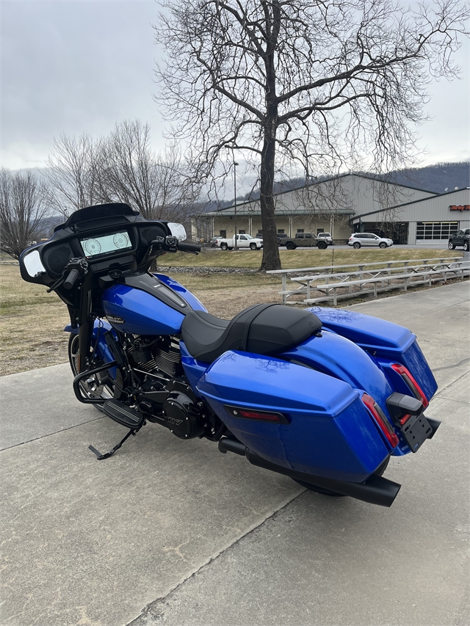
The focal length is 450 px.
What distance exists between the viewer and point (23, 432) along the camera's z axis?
343 centimetres

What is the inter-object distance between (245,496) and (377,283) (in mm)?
10730

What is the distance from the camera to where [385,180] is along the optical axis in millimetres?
16047

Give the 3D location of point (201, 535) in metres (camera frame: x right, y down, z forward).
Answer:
(-0.17, 1.12, 2.25)

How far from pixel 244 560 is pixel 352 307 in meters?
7.26

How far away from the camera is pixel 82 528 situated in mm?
2312

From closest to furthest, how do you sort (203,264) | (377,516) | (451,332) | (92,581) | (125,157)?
1. (92,581)
2. (377,516)
3. (451,332)
4. (125,157)
5. (203,264)

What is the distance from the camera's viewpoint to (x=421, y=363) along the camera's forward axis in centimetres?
238

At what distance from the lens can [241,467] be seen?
9.56ft

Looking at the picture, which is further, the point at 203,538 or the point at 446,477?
the point at 446,477

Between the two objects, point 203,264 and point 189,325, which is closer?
point 189,325

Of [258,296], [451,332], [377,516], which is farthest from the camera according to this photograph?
[258,296]

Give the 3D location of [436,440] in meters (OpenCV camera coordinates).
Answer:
(1.47, 0.93, 3.27)

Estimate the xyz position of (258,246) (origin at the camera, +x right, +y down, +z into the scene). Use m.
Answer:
(2.07, -5.92, 40.03)

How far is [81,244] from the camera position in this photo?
2967 millimetres

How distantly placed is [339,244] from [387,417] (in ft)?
174

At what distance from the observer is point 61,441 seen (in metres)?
3.29

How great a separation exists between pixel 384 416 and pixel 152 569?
1249 millimetres

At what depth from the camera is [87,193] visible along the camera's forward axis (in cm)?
2195

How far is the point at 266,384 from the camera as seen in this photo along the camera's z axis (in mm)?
1841

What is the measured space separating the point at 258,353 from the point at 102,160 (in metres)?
21.5

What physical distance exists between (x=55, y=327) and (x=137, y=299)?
5.86 m

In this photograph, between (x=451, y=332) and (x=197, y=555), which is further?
(x=451, y=332)
